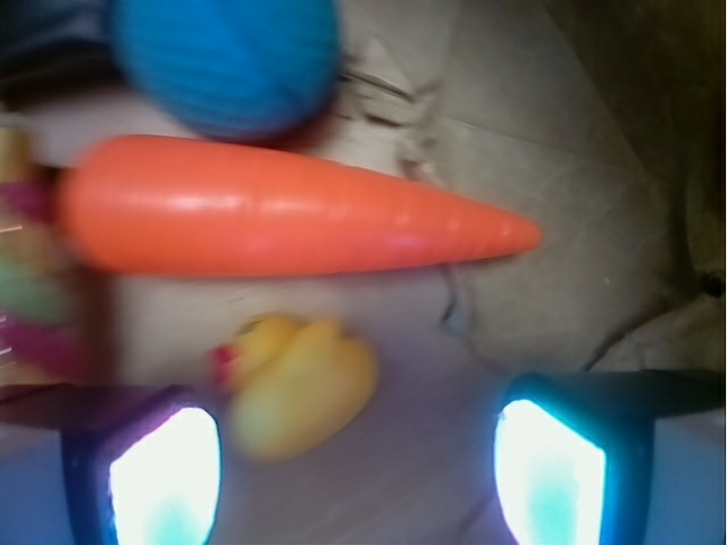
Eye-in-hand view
Question: Which is nearer in depth, the point at (x=588, y=291) or the point at (x=306, y=68)?
Answer: The point at (x=306, y=68).

Question: How far does the point at (x=257, y=492) lie from the point of view of this shot?
Answer: 94 mm.

Question: Which is farther away in this picture, the point at (x=446, y=233) or the point at (x=404, y=382)?
Answer: The point at (x=404, y=382).

Question: depth from camera for the point at (x=354, y=269)
Answer: 77 mm.

